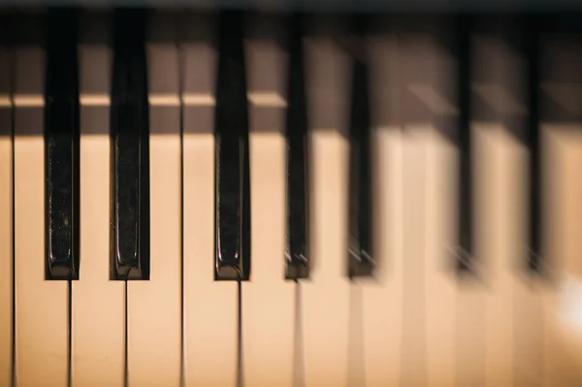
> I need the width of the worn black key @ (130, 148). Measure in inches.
~0.5 in
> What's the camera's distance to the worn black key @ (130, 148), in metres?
~0.290 m
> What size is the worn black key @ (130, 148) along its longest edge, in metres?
~0.099 m
